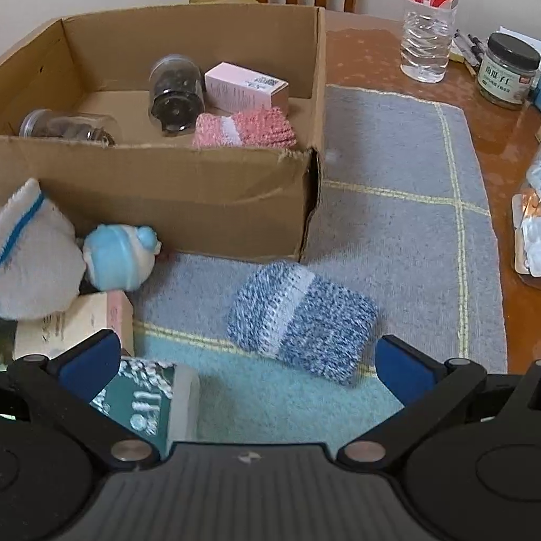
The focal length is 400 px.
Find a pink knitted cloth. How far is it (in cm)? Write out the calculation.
Location: (252, 128)
Edges: (195, 127), (292, 127)
Apparent span = 292 − 195 = 97 px
True span ≈ 7.8 cm
Depth = focal length × true span / apparent span = 400 × 7.8 / 97 = 32.2 cm
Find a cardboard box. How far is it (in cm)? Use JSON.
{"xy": [234, 202], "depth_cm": 21.3}
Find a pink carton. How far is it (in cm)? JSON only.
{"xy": [234, 89], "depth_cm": 34.6}
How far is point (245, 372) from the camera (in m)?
0.222
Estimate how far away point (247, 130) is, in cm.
30.0
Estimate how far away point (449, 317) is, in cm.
23.3
